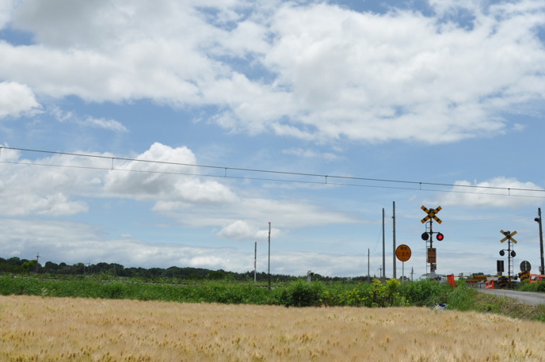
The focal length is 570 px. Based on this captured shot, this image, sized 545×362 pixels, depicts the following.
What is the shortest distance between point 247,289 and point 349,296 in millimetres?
8838

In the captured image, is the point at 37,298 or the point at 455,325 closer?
the point at 455,325

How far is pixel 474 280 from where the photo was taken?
199 ft

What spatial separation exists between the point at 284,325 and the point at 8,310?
24.9ft

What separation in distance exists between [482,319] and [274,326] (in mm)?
6345

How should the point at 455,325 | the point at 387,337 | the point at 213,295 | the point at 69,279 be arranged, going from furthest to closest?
the point at 69,279, the point at 213,295, the point at 455,325, the point at 387,337

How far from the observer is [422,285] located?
30.4 meters

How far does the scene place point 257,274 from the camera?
80274 millimetres

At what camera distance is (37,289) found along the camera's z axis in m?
36.0

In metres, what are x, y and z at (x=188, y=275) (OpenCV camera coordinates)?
(-10.99, 12.35, 75.12)

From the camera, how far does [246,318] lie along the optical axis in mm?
15886

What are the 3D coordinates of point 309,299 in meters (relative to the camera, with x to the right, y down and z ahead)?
(1.92, 6.16, 29.59)

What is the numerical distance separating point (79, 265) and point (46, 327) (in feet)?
235

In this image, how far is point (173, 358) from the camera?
28.5 feet

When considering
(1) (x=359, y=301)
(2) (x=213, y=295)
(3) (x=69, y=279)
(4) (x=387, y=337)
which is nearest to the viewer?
(4) (x=387, y=337)

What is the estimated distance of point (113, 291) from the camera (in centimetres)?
3730

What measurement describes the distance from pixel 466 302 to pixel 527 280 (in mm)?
27408

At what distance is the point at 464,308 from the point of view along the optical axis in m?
27.1

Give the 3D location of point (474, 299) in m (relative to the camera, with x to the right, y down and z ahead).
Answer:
(10.37, 6.12, 29.16)

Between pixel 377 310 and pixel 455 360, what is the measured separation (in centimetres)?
1358

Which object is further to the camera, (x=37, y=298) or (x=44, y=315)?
(x=37, y=298)

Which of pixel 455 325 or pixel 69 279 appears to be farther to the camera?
pixel 69 279

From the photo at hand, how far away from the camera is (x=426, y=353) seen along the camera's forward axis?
8.55m
